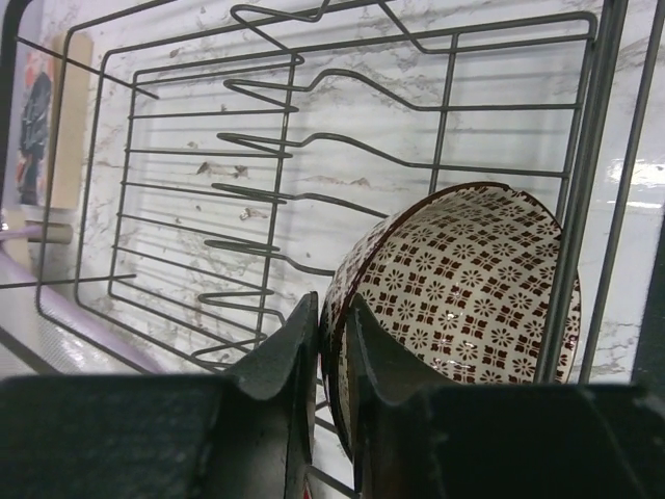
| the spot at pixel <559, 32> z distance from camera (mm) | 204 |
| the spot at pixel <480, 131> to the spot at pixel <474, 291> straight line (mm) | 96 |
| the spot at pixel <480, 131> depth estimate (mm) | 223 |
